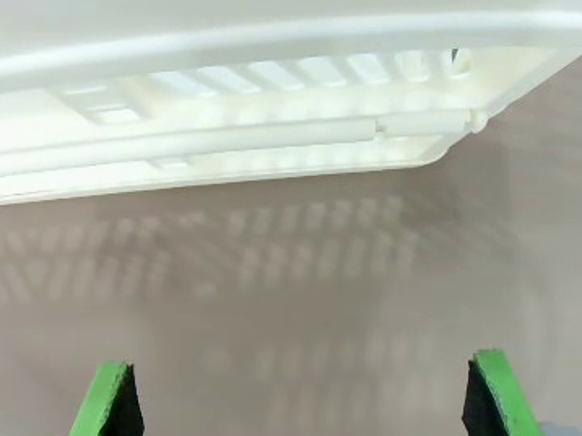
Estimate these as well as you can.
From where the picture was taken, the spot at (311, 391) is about 246 millimeters away.
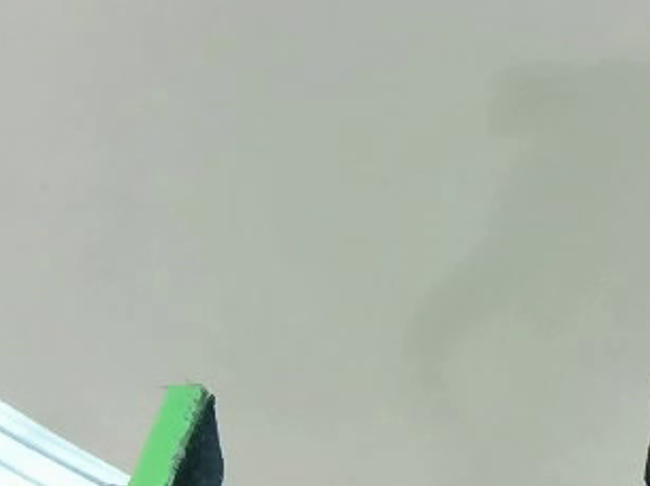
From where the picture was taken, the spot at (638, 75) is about 334 millimeters away.
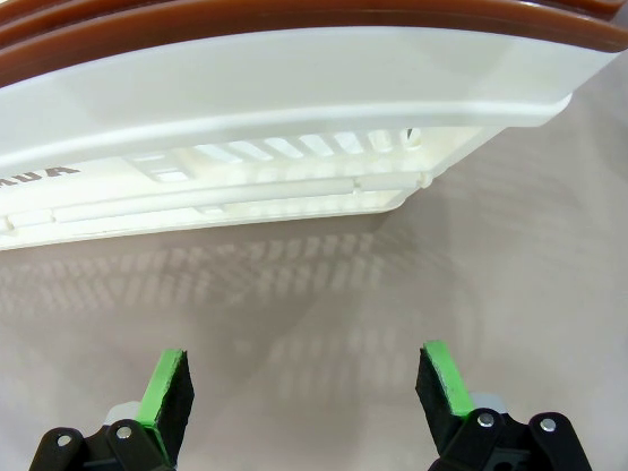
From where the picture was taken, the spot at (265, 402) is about 238 millimeters away.
